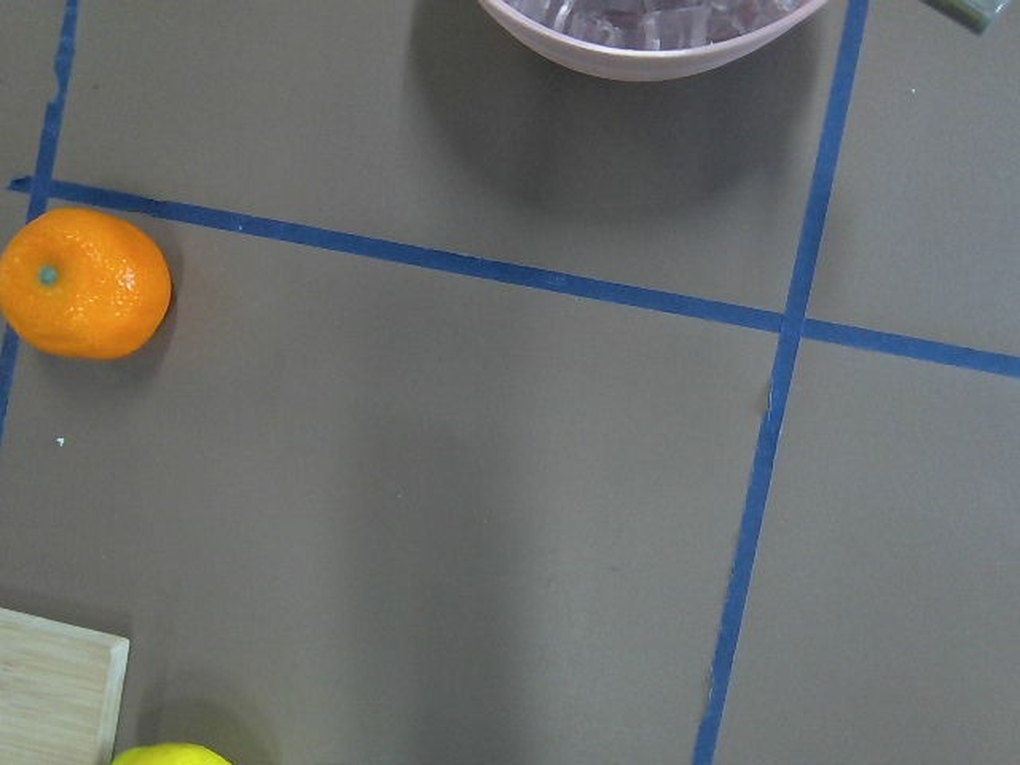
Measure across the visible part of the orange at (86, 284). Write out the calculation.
Physical size: about 7.1 cm
Edge pixels: (86, 209), (86, 357)
Size in the image = 357 - 209 = 148 px
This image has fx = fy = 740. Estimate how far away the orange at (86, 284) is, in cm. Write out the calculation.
Distance = focal length * physical size / size in the image = 740 * 7.1 / 148 = 35.5 cm
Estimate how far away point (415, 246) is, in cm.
38.1
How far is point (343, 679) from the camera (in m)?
0.386
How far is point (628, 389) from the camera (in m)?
0.375
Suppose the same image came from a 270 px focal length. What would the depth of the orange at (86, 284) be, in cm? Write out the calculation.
Distance = focal length * physical size / size in the image = 270 * 7.1 / 148 = 13.0 cm
